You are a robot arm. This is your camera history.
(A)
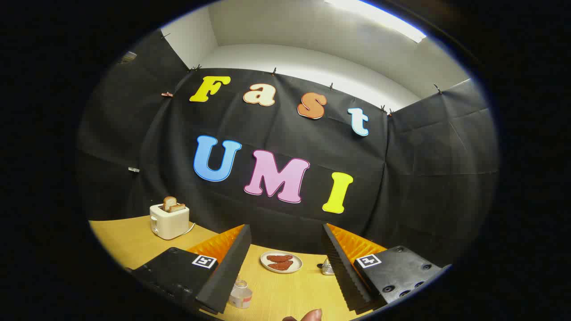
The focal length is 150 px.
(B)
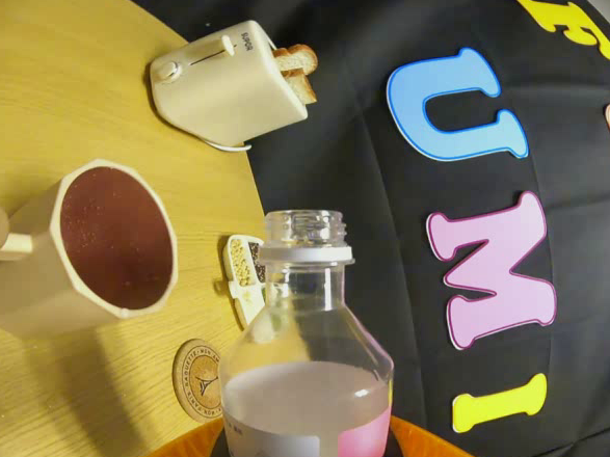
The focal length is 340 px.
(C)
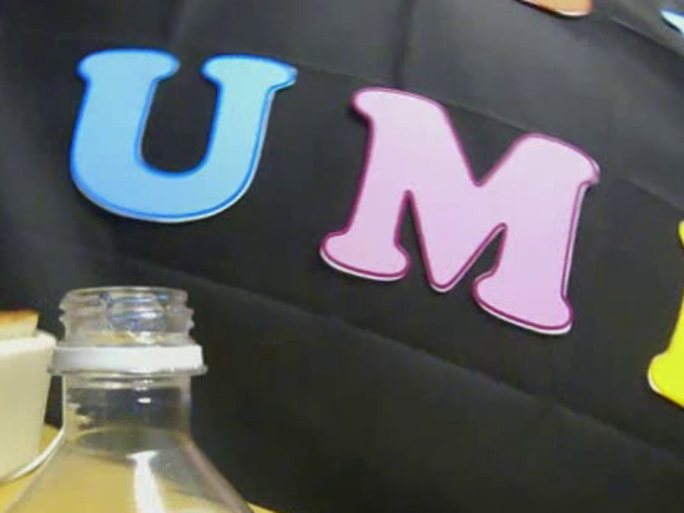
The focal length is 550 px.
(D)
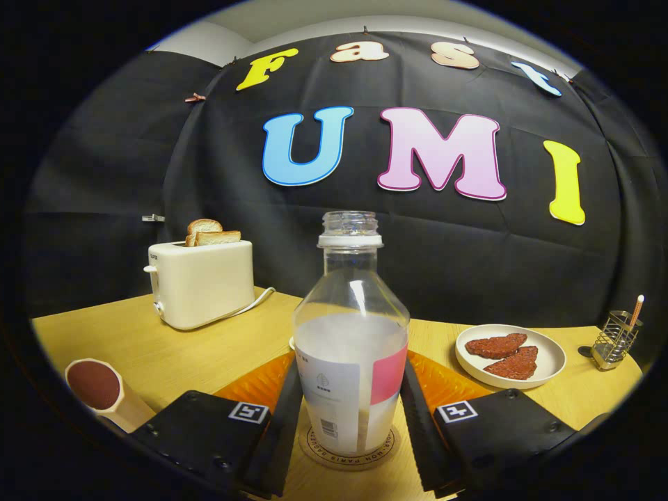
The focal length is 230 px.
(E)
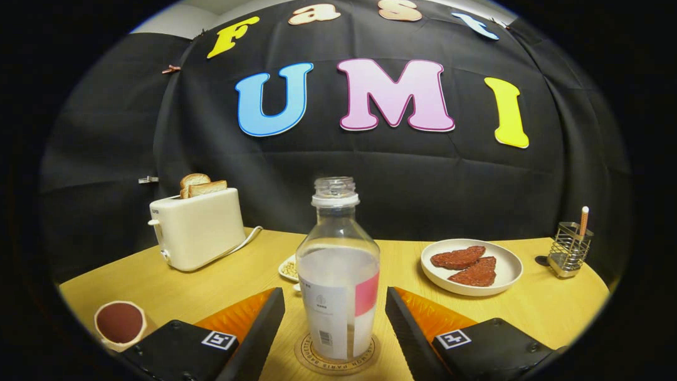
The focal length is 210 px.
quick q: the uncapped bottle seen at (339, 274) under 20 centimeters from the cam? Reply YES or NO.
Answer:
YES
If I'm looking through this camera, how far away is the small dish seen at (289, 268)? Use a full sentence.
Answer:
The distance between the lens and the small dish seen at (289, 268) is 30.9 centimeters.
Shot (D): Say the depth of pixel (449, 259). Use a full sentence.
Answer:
In camera coordinates, pixel (449, 259) has a depth of 50.5 centimeters.
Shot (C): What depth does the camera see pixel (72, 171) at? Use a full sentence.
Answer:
The distance between the lens and pixel (72, 171) is 75.3 centimeters.
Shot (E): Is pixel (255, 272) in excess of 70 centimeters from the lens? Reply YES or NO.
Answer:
NO
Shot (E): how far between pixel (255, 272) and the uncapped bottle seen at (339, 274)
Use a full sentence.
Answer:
In the real scene, pixel (255, 272) and the uncapped bottle seen at (339, 274) are separated by 29.1 centimeters, point to point.
